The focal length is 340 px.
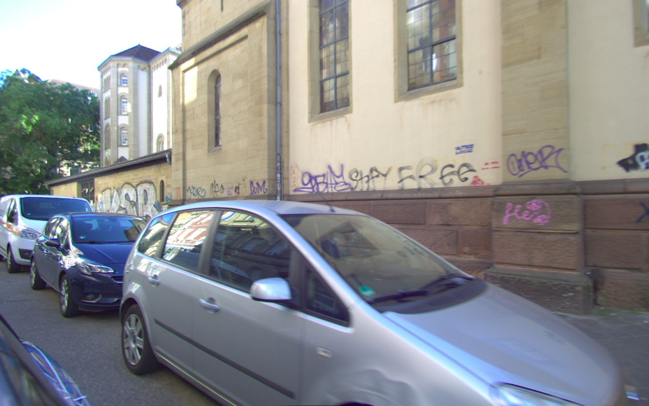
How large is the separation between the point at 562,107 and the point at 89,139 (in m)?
46.3

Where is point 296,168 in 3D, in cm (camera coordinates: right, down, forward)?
(-58, -82, 867)

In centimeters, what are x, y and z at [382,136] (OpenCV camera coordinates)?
(132, -133, 705)

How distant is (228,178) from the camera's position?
393 inches

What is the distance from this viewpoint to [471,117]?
19.3 feet

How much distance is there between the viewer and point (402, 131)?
22.2 feet

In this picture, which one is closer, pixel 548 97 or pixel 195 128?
pixel 548 97

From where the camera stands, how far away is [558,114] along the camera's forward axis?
4639mm

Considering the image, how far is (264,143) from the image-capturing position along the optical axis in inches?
344

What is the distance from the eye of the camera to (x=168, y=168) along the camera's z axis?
13132 mm

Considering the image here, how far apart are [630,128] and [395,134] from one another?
11.6 feet

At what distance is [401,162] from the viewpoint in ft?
22.1

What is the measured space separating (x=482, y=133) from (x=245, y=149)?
19.9ft

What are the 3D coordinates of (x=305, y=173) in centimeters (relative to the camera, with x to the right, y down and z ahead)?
(-34, -69, 847)

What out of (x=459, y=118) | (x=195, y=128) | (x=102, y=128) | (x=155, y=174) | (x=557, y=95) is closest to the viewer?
(x=557, y=95)

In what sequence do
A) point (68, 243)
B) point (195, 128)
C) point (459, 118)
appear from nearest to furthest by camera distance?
1. point (68, 243)
2. point (459, 118)
3. point (195, 128)

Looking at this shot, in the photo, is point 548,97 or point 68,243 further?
point 68,243

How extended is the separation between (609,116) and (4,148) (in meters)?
39.5

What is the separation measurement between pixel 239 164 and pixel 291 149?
1774 mm

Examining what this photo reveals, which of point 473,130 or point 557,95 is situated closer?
point 557,95

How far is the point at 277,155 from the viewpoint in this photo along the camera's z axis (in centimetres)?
888

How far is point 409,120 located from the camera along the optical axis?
6658mm

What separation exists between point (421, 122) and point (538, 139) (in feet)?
7.02
